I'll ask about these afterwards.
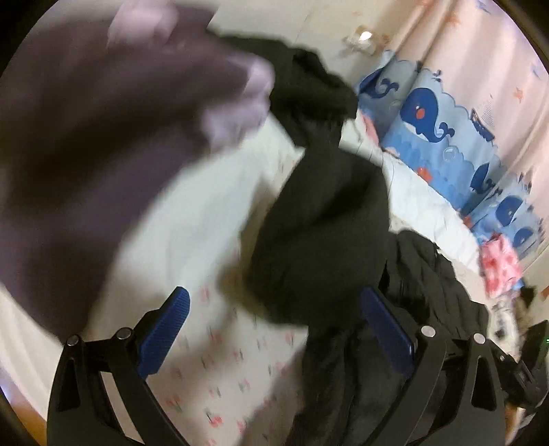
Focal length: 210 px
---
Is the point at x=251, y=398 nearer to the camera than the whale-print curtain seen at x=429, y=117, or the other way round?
The point at x=251, y=398.
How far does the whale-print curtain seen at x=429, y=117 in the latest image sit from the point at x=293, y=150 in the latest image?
28.1 inches.
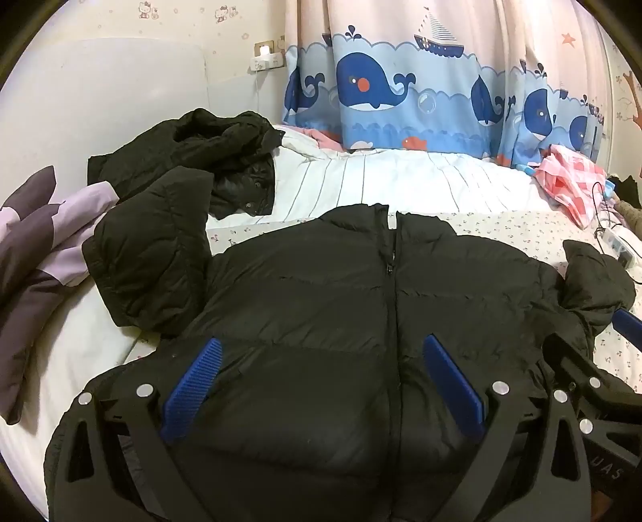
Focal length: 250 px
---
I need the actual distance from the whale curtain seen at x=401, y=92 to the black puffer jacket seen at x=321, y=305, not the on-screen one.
32.9 inches.
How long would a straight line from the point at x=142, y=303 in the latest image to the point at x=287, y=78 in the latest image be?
35.7 inches.
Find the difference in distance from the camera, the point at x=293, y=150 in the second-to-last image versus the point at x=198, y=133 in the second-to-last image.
14.0 inches.
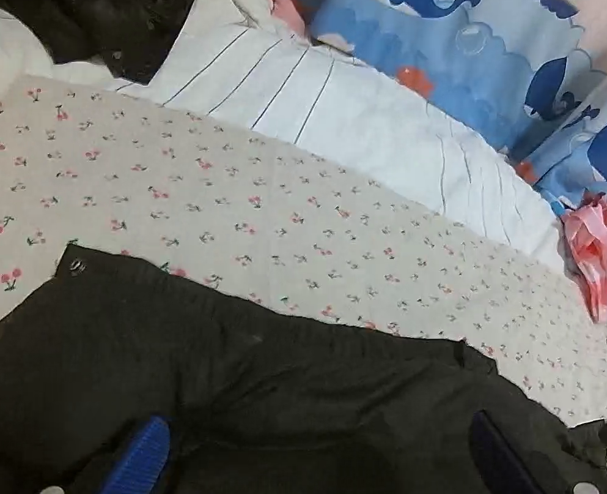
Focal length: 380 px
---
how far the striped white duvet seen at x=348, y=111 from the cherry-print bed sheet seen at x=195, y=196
13.5 inches.
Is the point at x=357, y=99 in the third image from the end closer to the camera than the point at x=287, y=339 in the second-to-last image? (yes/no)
No.
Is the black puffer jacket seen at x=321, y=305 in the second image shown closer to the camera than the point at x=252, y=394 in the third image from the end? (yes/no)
No.
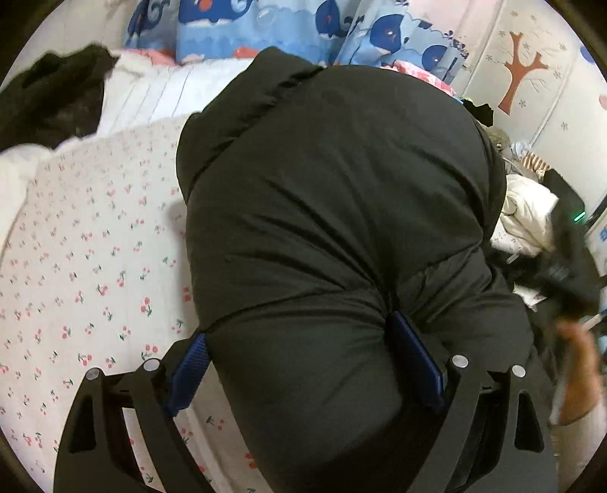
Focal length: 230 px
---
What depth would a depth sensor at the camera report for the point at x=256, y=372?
3.2 inches.
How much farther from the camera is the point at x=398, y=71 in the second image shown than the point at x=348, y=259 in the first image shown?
17.7 inches.
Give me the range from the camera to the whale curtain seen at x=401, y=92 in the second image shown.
26.8 inches.
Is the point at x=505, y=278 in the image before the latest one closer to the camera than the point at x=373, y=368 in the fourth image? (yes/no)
No.
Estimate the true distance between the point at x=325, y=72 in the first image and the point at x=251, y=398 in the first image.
28.6 inches.
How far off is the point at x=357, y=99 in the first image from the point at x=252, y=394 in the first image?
28.5 inches.
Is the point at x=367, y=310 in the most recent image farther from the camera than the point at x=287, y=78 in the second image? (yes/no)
No.
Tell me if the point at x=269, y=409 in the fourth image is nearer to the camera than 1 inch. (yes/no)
No.
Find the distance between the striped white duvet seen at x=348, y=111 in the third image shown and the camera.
22.1 inches.
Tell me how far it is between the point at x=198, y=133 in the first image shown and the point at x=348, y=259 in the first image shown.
6.7 inches.
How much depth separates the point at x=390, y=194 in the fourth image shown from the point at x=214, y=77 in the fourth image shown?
14.8 inches.
